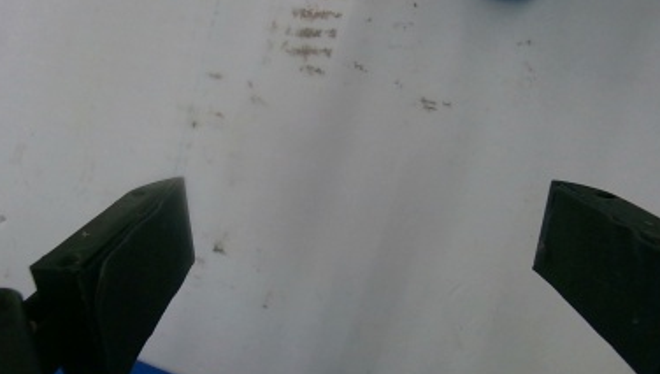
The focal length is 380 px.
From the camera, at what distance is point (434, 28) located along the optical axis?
20.5 centimetres

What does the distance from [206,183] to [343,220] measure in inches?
3.28

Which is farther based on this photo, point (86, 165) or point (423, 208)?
point (86, 165)

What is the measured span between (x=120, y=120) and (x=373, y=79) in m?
0.157

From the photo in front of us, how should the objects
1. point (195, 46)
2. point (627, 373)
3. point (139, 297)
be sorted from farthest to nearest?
point (195, 46), point (627, 373), point (139, 297)

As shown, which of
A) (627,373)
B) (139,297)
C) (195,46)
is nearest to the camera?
(139,297)

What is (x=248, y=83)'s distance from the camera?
220mm

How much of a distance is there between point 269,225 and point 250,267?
0.087 ft

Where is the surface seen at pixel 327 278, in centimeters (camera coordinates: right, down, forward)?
(-0.1, 5.0, 20.9)

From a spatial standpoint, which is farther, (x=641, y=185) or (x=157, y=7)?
(x=157, y=7)

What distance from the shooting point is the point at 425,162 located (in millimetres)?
203

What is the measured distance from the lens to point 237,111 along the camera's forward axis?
220 millimetres

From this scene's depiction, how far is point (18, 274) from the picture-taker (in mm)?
239

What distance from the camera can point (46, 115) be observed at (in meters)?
0.241

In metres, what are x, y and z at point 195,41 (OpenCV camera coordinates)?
(-0.081, -0.088, 0.226)

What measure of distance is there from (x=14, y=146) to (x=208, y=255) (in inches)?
6.05

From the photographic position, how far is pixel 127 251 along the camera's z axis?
69mm

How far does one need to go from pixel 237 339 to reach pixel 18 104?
0.692 feet

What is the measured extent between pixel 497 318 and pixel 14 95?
325mm

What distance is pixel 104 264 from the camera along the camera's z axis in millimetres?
63

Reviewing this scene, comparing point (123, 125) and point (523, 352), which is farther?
point (123, 125)

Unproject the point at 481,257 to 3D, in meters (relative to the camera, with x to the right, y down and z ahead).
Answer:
(0.078, 0.036, 0.198)

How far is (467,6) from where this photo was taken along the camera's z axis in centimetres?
20.3
